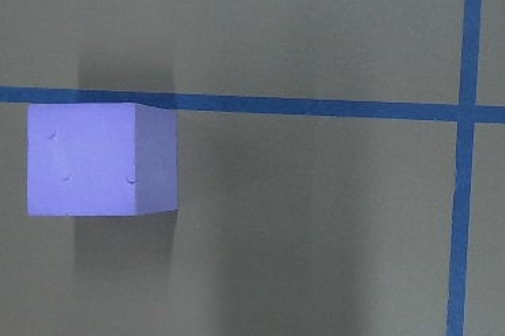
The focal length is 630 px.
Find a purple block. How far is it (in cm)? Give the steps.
Location: (103, 159)
Opposite edges: (27, 159), (176, 159)
Apparent span = 176 − 27 = 149 px
True span ≈ 8.1 cm
Depth = focal length × true span / apparent span = 630 × 8.1 / 149 = 34.2 cm
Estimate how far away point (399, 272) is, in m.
0.378
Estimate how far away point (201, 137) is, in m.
0.392
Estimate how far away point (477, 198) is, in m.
0.374
